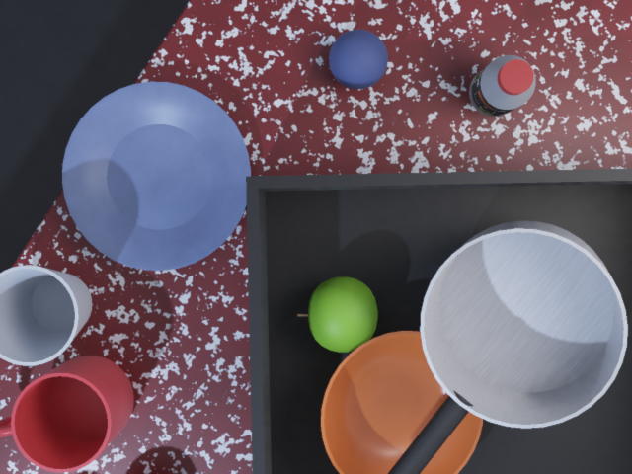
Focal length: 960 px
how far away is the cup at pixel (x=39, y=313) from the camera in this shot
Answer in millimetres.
957mm.
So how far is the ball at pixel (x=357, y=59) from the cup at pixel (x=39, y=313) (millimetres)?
402mm.
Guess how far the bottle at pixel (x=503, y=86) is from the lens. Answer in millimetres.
844mm.
